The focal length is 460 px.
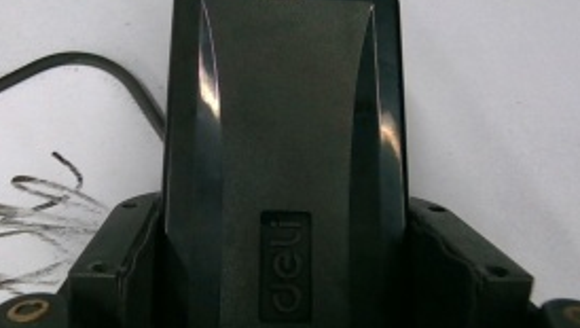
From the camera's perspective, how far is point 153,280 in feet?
0.244

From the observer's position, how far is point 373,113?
86mm

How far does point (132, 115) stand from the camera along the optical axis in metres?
0.119

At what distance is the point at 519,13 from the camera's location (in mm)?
163

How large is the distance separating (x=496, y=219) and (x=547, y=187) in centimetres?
2.1

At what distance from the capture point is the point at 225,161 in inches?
3.17

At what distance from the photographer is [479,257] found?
0.071 m

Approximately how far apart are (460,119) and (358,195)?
0.257 ft

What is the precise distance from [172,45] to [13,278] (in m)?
0.068

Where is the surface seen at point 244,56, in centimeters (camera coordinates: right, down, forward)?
(-0.9, -2.0, 8.5)

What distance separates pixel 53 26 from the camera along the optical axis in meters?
0.122

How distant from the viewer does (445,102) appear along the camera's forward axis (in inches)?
5.83

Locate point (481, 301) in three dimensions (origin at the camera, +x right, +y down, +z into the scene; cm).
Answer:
(2.6, 1.9, 6.6)

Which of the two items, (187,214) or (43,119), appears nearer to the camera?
(187,214)

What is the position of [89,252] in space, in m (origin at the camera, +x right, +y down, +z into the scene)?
(-0.030, 0.013, 0.065)

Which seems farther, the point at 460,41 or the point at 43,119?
the point at 460,41

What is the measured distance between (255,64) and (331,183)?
0.084 ft

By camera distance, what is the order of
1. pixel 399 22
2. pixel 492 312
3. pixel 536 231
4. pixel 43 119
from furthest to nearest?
pixel 536 231 → pixel 43 119 → pixel 399 22 → pixel 492 312

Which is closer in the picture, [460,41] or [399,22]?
[399,22]

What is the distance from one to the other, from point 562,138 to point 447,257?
104 mm

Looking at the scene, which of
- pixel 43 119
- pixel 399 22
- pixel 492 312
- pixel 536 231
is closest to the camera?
pixel 492 312

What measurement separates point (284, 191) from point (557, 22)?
133 mm

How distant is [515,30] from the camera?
0.529 feet
